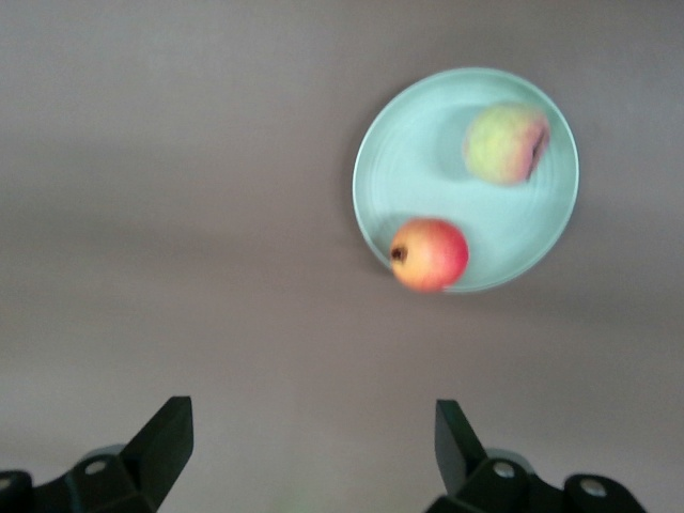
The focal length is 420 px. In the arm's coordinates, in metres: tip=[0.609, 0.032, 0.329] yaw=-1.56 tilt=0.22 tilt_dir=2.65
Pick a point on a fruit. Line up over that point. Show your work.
Fruit: at (429, 248)
Where the gripper would land: (361, 229)
Gap right in the picture: about 0.069 m
Gap up in the picture: about -0.009 m
Picture right, in the arm's axes = (cos(yaw), sin(yaw)) = (cos(-1.56), sin(-1.56)) = (0.011, -1.000)
Picture up, in the arm's axes = (-sin(yaw), cos(yaw)) = (1.000, 0.011)
Move = gap right * picture right + gap up * picture up = 0.069 * (0.011, -1.000) + (-0.009) * (1.000, 0.011) = (-0.008, -0.069) m
Goal = tip + move = (0.609, 0.032) + (-0.008, -0.069) = (0.601, -0.037) m
Length of the move = sqrt((-0.008)^2 + (-0.069)^2) = 0.069 m
Lined up already (within 0.02 m)? 0.069 >= 0.02, so no
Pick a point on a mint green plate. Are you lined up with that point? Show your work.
Mint green plate: at (409, 170)
Where the gripper would land: (361, 229)
Gap right in the picture: about 0.051 m
Gap up in the picture: about 0.062 m
Picture right, in the arm's axes = (cos(yaw), sin(yaw)) = (cos(-1.56), sin(-1.56)) = (0.011, -1.000)
Picture up, in the arm's axes = (-sin(yaw), cos(yaw)) = (1.000, 0.011)
Move = gap right * picture right + gap up * picture up = 0.051 * (0.011, -1.000) + 0.062 * (1.000, 0.011) = (0.063, -0.050) m
Goal = tip + move = (0.609, 0.032) + (0.063, -0.050) = (0.672, -0.018) m
Length of the move = sqrt(0.063^2 + (-0.050)^2) = 0.080 m
Lined up (within 0.02 m)? 0.080 >= 0.02, so no
